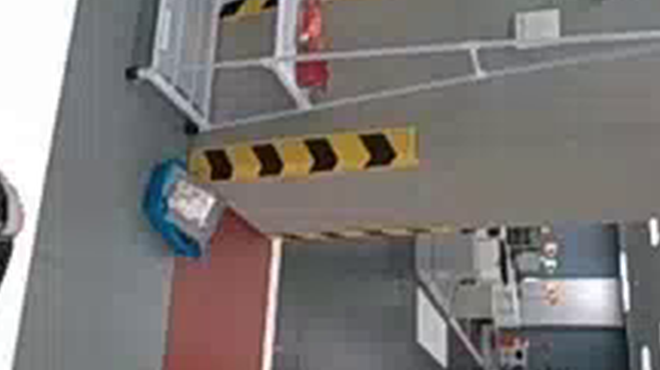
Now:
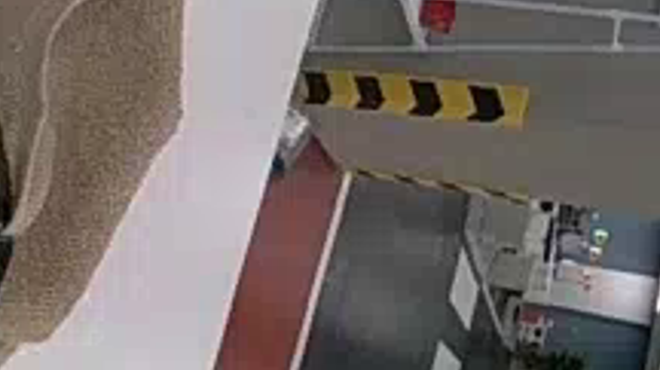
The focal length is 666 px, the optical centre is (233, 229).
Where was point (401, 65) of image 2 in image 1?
[292, 128]
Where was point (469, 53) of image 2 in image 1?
[351, 105]
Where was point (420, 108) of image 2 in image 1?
[318, 165]
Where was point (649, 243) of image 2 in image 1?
[601, 246]
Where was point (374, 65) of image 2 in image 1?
[267, 133]
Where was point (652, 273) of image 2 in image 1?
[611, 275]
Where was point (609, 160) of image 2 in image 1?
[507, 180]
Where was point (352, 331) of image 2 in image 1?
out of view
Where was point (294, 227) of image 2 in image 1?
[230, 303]
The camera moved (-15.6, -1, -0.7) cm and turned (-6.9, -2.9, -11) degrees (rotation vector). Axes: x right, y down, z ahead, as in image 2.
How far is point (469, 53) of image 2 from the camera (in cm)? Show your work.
Same point in image 1: (351, 105)
Lens distortion: small
With the camera's turn undone = (351, 105) rotated by (6.9, 2.9, 11) degrees = (420, 48)
Parallax in x = 420 - 469 = -49 px
Pixels from centre = 420 - 233 = 187 px
Depth = (focal length * move right - pixels from centre * move ahead) / parallax = (666 * (-15.6) - 187 * (-0.7)) / (-49) = (-10389.6 - (-130.9)) / (-49) = -10258.7 / (-49) = 209.4 cm
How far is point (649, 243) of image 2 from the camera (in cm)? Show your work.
Same point in image 1: (601, 246)
Lens distortion: small
With the camera's turn undone = (601, 246) rotated by (6.9, 2.9, 11) degrees = (643, 241)
Parallax in x = 643 - 649 = -6 px, too small to triangulate
Estimated depth ~ 1276.0 cm
